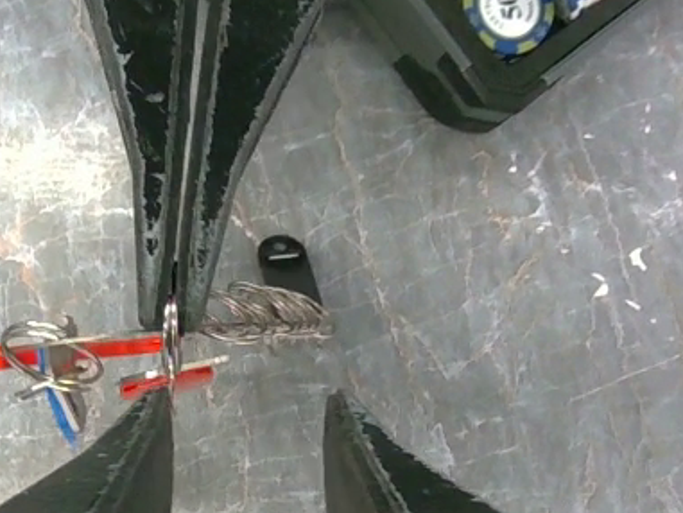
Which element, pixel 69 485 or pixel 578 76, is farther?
pixel 578 76

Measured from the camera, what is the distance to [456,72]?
1.055ft

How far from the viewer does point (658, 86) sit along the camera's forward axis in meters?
0.410

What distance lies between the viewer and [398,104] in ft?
1.224

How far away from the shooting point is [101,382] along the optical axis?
1.051 ft

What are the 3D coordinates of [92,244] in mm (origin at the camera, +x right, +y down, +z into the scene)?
(-108, -5, 328)

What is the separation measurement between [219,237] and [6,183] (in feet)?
0.731

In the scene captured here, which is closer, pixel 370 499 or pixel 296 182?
pixel 370 499

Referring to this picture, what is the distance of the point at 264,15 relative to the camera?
0.115 m

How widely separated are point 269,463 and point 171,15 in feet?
0.831

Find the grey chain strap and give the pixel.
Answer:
(266, 311)

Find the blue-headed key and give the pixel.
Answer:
[65, 402]

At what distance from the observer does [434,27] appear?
319 millimetres

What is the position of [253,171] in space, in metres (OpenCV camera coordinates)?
(-0.040, -0.038, 0.350)

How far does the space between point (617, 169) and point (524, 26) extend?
0.100 metres

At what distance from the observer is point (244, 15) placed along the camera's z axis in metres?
0.115

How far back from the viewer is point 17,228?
32.1cm

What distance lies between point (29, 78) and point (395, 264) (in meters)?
0.182

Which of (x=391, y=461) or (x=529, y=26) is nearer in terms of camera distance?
(x=391, y=461)
